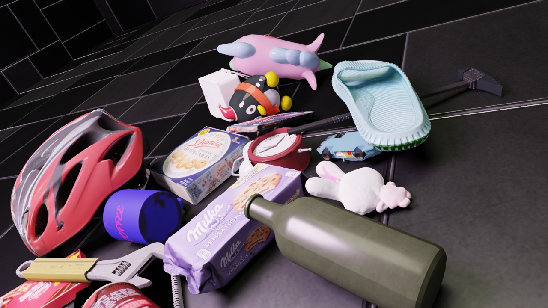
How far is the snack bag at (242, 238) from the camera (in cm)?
50.6
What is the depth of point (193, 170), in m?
0.686
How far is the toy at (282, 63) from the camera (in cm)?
85.3
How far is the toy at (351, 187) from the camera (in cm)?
49.0
